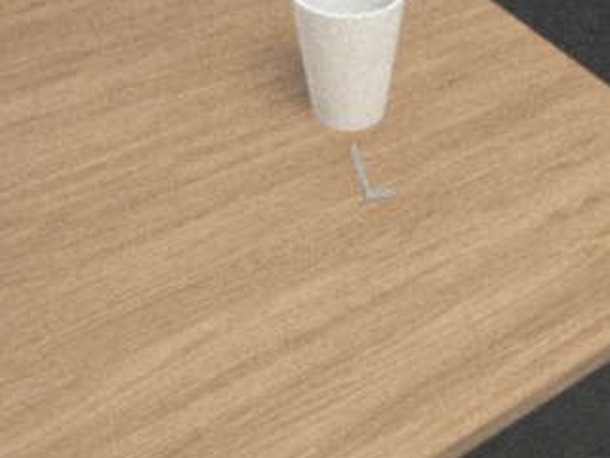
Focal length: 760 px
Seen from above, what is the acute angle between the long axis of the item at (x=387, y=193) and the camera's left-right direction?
Around 80°
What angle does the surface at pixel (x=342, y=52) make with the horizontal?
Around 83°
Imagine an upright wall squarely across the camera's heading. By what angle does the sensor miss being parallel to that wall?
Around 48°
